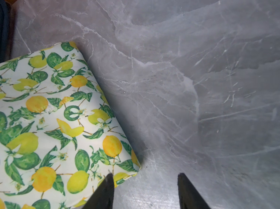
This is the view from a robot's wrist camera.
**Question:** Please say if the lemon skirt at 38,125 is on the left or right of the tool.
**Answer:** Left.

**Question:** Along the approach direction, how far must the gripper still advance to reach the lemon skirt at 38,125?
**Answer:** About 7.1 cm.

